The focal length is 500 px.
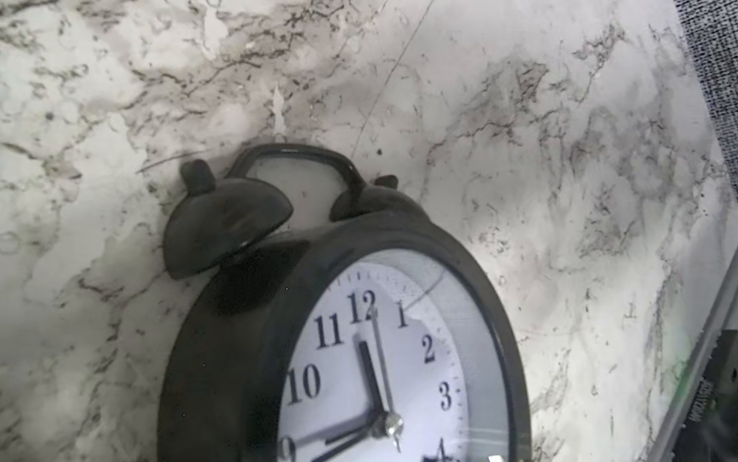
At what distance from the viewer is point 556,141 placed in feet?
0.960

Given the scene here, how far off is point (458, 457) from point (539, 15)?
0.241 meters

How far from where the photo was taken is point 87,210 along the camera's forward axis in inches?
4.28

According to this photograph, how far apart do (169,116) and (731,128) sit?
63.1 cm

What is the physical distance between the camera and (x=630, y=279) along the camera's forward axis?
1.104ft

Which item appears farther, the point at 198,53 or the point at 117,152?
the point at 198,53

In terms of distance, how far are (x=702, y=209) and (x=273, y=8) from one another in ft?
1.399

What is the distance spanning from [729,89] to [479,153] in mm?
474

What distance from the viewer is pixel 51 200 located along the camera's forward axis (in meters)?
0.103

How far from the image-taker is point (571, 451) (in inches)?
10.16

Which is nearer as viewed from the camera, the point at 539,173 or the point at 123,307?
the point at 123,307

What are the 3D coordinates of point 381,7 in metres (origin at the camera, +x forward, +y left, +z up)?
(0.199, -0.004, 0.084)

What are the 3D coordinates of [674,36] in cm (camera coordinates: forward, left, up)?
(49.1, -26.0, 16.2)

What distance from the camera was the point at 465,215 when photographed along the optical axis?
22.2cm

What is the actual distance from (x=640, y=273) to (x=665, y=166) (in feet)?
0.343

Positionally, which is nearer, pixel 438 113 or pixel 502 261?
pixel 438 113

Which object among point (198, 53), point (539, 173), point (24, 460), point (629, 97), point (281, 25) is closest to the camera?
point (24, 460)

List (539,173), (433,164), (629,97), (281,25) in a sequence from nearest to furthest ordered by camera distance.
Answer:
(281,25) → (433,164) → (539,173) → (629,97)

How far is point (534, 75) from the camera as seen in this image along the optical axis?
28.6 cm

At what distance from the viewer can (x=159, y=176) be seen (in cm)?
12.3

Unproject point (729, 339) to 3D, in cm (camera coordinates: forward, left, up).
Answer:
(42.2, -25.4, -7.1)

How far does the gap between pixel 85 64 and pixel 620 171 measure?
1.074ft

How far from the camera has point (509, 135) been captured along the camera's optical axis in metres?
0.258
